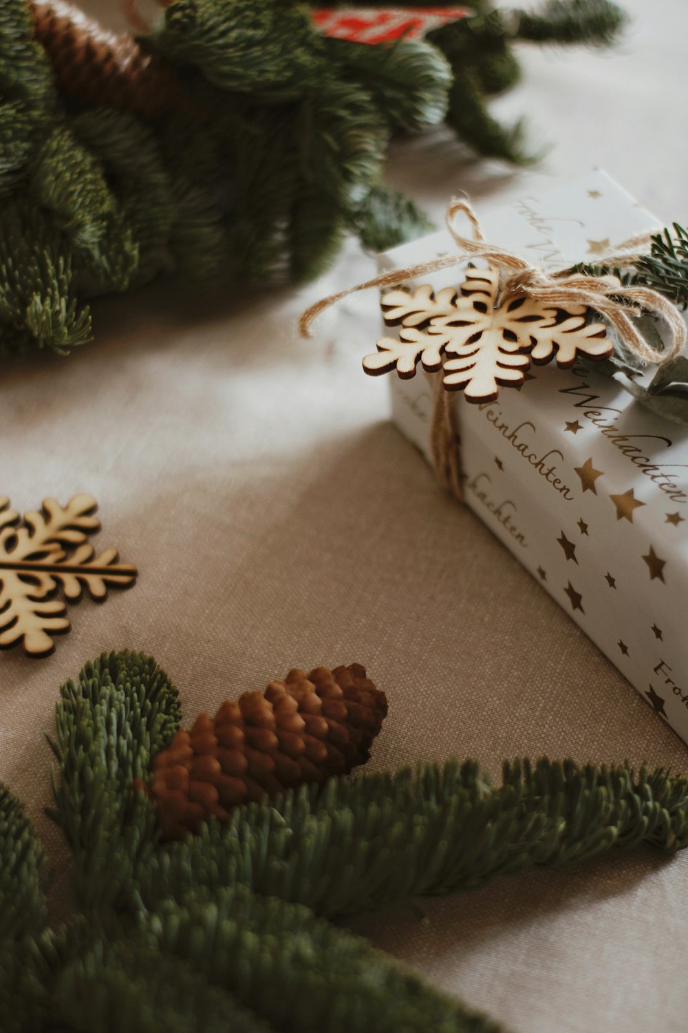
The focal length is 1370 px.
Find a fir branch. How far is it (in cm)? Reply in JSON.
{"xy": [111, 766], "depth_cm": 38.9}
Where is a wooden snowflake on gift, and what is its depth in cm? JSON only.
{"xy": [481, 335], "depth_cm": 44.0}
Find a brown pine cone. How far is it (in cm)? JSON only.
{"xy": [267, 744], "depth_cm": 38.7}
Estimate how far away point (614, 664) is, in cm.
45.4
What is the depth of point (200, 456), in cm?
52.8
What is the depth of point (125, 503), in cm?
51.0
